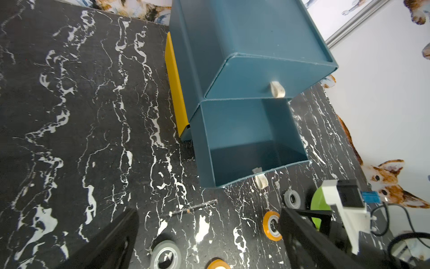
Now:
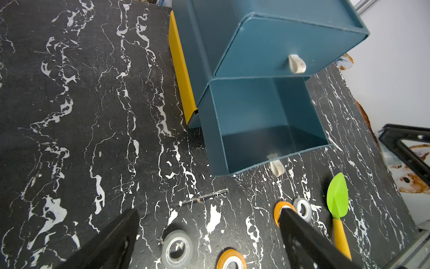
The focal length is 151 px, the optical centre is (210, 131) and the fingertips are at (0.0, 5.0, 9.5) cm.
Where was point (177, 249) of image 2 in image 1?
[165, 260]
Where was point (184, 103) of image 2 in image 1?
[177, 116]
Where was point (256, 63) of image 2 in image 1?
[242, 88]
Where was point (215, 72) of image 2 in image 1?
[205, 94]
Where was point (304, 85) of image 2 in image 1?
[287, 105]
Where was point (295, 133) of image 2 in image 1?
[279, 148]
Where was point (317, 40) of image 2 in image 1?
[293, 71]
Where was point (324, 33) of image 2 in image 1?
[298, 67]
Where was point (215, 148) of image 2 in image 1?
[203, 162]
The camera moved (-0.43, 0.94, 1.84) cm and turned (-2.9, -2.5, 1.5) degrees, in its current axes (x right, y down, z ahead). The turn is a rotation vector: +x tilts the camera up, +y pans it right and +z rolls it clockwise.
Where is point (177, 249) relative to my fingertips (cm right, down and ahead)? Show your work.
Same point in image 1: (165, 260)
Lens distortion: small
With the camera's turn undone = (165, 260) rotated by (2.9, 2.5, -1.5) degrees = (177, 247)
Shift in y = 247 - 249 = -2 px, too small to triangulate
Depth by eye ≈ 23.9 cm
Right of the camera ≈ -5.3 cm
Down from the camera ≈ 17.6 cm
Offset = (right, down, depth) - fingertips = (-5.3, 17.6, 23.9) - (0.0, 5.0, 9.5) = (-5.3, 12.6, 14.4) cm
Is that point where the fingertips would close? no
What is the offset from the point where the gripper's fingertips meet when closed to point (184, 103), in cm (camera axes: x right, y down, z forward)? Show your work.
Same point in image 1: (177, 116)
Lens distortion: small
With the camera's turn undone = (177, 116) rotated by (2.9, 2.5, -1.5) degrees = (183, 109)
Shift in y = 109 - 103 = 6 px, too small to triangulate
Depth by eye ≈ 29.1 cm
Right of the camera ≈ -5.1 cm
Down from the camera ≈ -5.0 cm
Offset = (right, down, depth) - fingertips = (-5.1, -5.0, 29.1) - (0.0, 5.0, 9.5) = (-5.1, -10.0, 19.6) cm
Is that point where the fingertips would close? no
